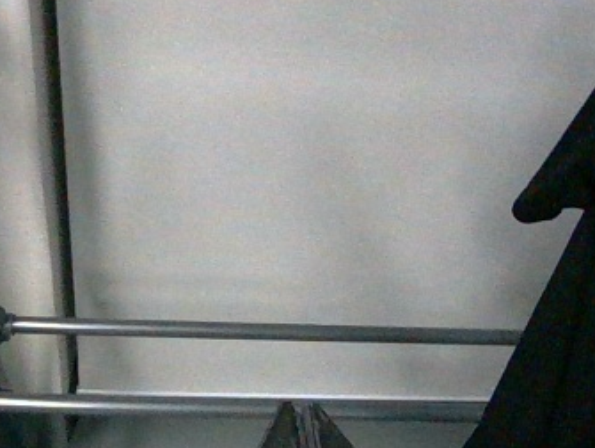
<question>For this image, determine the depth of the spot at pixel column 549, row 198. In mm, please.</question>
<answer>807 mm</answer>
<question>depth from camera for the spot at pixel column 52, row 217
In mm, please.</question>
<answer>1444 mm</answer>
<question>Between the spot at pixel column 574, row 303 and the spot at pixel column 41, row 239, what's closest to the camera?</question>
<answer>The spot at pixel column 574, row 303</answer>
